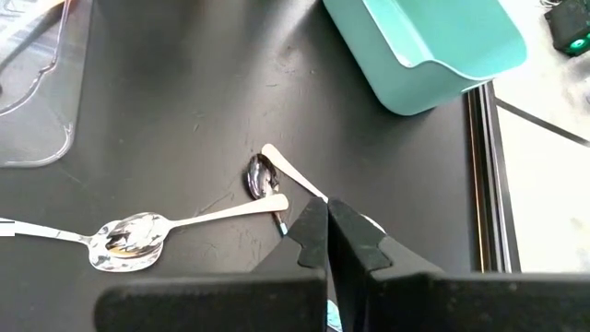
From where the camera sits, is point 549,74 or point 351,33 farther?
point 549,74

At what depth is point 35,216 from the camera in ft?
0.80

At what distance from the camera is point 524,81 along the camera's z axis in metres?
2.36

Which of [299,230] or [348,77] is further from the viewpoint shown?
[348,77]

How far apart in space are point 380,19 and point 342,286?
1.633ft

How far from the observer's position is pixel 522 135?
205.9cm

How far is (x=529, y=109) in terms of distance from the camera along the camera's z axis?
88.51 inches

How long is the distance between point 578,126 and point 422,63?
3.01 metres

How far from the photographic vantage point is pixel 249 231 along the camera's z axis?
0.30m

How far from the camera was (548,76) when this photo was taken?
254.1cm

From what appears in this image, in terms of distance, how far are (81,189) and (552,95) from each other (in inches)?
128.32

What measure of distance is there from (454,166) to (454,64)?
161 mm

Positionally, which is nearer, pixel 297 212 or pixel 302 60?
pixel 297 212

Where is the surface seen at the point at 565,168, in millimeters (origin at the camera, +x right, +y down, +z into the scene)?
(1937, 13, 2100)

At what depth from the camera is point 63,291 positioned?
233 millimetres

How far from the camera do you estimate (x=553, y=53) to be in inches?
107.43

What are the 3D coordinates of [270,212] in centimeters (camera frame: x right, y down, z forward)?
(-2.4, 4.8, 31.4)

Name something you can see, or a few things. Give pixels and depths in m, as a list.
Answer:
- silver spoon (148, 234): 0.255 m
- dark-bowled spoon (263, 175): 0.318 m
